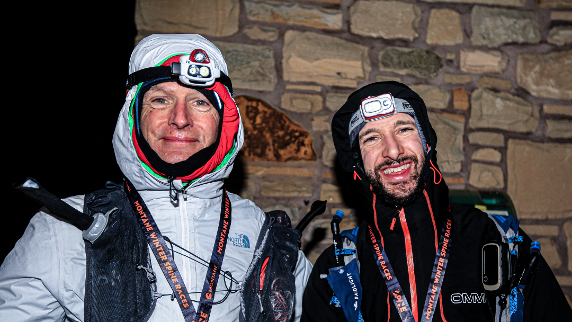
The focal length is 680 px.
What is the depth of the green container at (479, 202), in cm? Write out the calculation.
Edges: (449, 199), (513, 204)
True size ≈ 13.6 cm
Size in the image = √((513 - 449)² + (204 - 199)²) = 64 px
Distance = focal length · true size / size in the image = 680 · 13.6 / 64 = 144.5 cm
